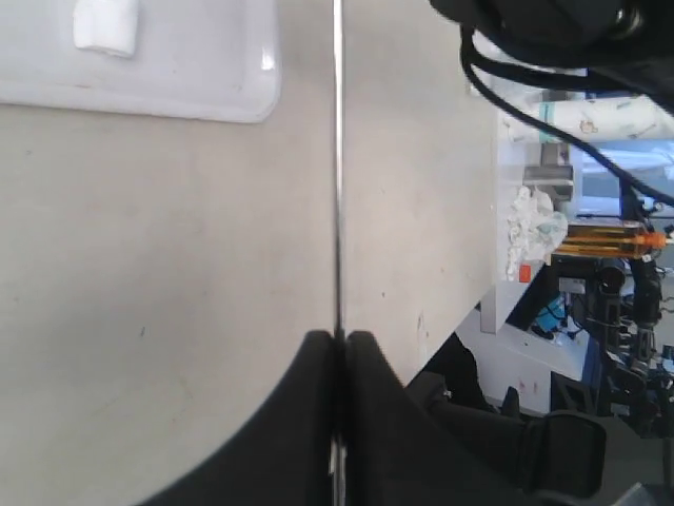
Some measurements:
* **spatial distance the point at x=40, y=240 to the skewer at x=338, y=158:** 8.3 inches
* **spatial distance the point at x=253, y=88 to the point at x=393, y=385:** 8.9 inches
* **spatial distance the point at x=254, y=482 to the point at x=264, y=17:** 10.7 inches
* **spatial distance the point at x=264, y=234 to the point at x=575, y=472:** 12.3 inches
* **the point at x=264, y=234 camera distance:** 11.9 inches
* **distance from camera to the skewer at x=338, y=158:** 14.2 inches
